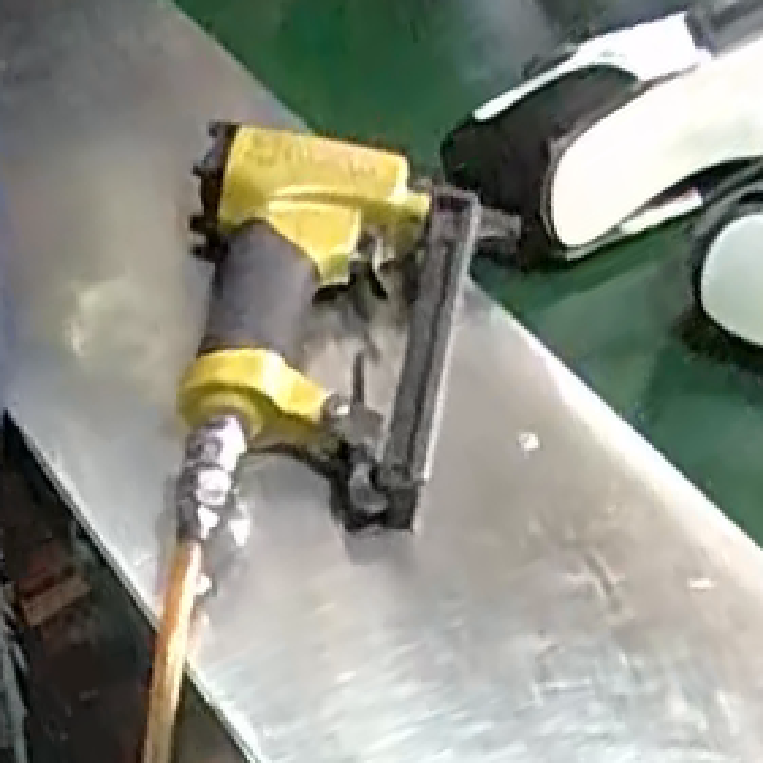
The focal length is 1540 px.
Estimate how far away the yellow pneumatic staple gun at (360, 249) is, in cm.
64.5
